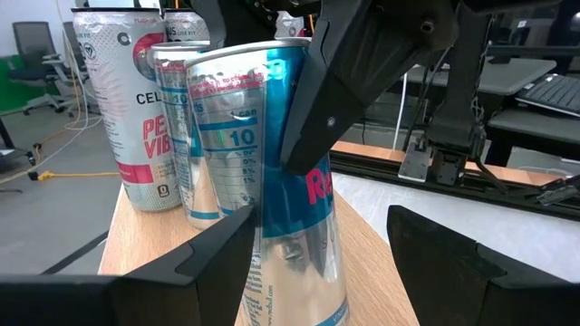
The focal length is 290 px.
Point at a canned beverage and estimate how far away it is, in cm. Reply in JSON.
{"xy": [242, 77], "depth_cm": 9.9}
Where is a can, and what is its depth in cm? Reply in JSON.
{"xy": [120, 32], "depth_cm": 19.1}
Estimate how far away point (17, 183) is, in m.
2.25
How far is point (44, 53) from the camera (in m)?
3.51
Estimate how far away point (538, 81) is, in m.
0.91
